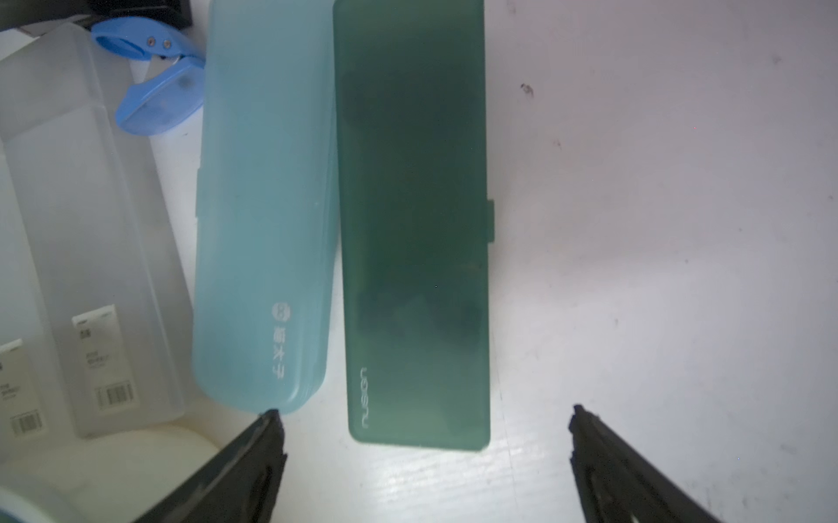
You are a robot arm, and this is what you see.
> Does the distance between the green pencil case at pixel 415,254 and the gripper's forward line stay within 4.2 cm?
Yes
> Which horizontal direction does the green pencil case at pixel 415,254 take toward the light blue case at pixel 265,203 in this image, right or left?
Left
